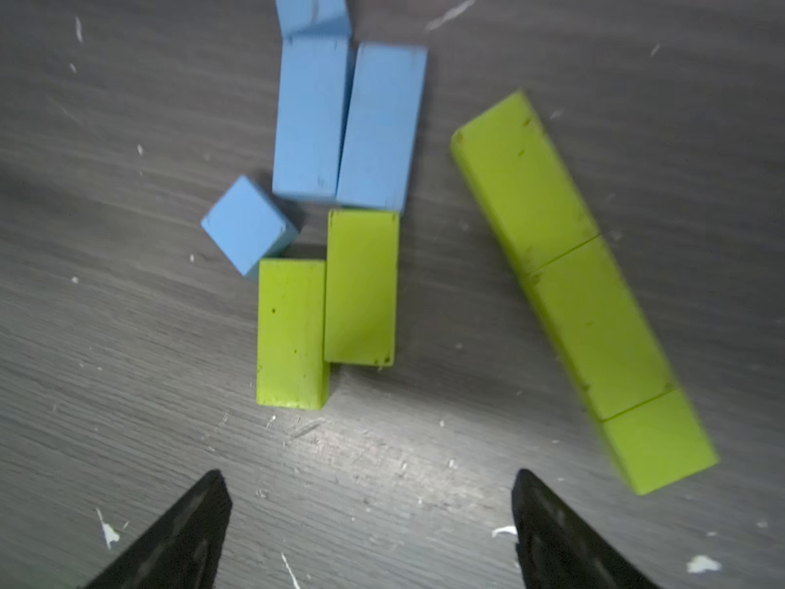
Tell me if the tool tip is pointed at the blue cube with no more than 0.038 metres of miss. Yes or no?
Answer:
No.
